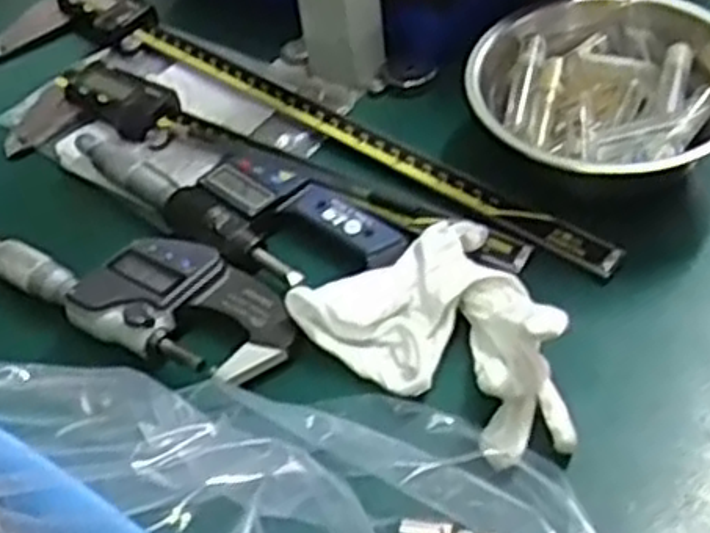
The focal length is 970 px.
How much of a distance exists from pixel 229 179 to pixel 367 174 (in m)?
0.066

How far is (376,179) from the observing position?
0.471 meters

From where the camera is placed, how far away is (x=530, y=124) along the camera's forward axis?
1.454ft

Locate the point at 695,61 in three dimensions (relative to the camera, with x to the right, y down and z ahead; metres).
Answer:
(0.166, -0.100, 0.467)

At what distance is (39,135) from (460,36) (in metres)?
0.226

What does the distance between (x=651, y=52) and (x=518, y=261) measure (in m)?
0.142

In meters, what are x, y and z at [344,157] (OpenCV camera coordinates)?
(-0.005, -0.054, 0.490)

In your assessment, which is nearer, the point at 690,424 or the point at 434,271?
the point at 690,424

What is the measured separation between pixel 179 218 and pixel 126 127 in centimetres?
8.8

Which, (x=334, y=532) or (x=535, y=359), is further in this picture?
(x=535, y=359)

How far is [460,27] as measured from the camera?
51.4 cm

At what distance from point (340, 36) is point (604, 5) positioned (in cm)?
13.2

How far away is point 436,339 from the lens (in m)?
0.390

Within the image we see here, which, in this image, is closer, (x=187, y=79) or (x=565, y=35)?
(x=565, y=35)

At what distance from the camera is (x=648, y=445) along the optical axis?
36.0 centimetres

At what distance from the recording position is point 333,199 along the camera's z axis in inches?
17.93

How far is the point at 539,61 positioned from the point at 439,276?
0.134 meters

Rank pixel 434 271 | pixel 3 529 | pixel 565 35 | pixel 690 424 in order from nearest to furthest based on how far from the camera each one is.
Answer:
pixel 3 529
pixel 690 424
pixel 434 271
pixel 565 35

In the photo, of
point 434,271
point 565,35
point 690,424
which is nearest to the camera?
point 690,424

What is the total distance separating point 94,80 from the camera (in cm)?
53.5

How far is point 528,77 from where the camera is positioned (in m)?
0.461

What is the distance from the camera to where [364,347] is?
1.336 ft

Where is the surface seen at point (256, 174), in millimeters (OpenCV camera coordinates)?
(-46, -43, 465)
